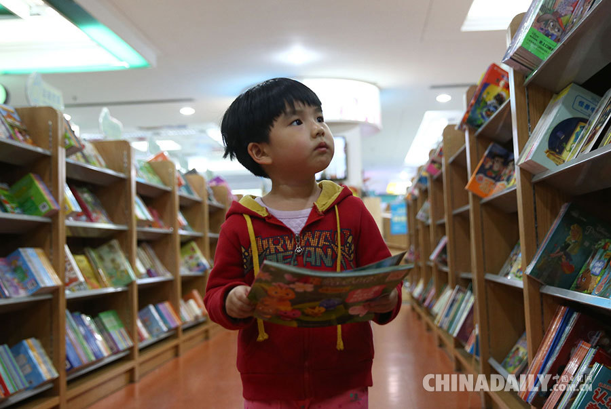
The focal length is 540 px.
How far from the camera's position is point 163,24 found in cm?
507

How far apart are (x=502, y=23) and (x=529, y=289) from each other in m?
4.32

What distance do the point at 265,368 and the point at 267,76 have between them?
238 inches

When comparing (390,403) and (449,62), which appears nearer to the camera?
(390,403)

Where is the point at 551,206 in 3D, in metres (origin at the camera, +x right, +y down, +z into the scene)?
(0.87, 0.01, 1.89)

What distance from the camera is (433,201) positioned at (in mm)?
4977

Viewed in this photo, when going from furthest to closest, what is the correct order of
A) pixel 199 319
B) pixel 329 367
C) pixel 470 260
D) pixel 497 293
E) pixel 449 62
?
1. pixel 449 62
2. pixel 199 319
3. pixel 470 260
4. pixel 497 293
5. pixel 329 367

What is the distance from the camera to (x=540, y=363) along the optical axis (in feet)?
5.87

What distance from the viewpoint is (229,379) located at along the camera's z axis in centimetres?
366

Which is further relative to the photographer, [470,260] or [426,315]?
[426,315]

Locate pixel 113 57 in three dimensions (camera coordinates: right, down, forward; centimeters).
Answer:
(-203, -155, 566)

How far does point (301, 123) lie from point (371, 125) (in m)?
6.75

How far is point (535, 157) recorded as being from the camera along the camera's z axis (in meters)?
1.72

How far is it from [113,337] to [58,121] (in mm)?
1521

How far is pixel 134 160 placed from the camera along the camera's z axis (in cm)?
399

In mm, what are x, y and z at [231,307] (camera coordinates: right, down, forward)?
(-152, 213, 1107)

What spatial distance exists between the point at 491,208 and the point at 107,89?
18.5 feet

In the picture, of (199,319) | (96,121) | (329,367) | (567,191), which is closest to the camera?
(329,367)

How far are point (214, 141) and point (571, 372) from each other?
9864 mm

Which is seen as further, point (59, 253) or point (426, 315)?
point (426, 315)

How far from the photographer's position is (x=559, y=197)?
74.4 inches

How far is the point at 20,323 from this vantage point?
287 cm

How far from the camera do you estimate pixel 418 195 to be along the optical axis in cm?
670
